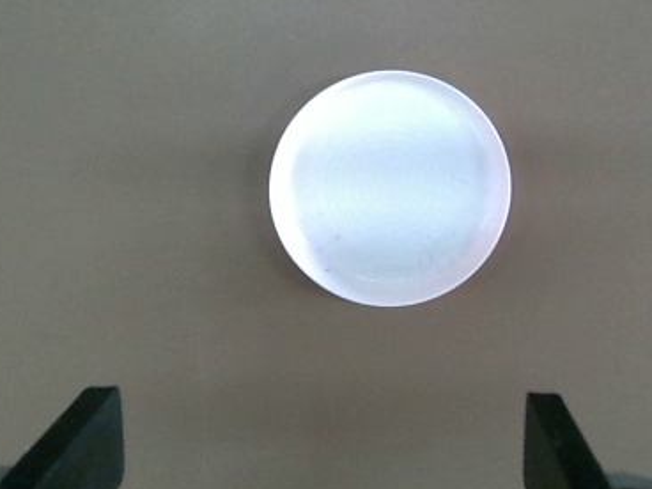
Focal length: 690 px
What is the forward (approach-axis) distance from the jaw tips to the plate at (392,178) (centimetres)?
The plate is 37.4 centimeters ahead.

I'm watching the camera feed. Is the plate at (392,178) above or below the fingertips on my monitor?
In the picture, the plate at (392,178) is above the fingertips.

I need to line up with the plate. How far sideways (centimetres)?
For the plate: 2.8 centimeters to the right.

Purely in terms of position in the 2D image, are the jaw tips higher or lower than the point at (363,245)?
The jaw tips are lower in the 2D image.

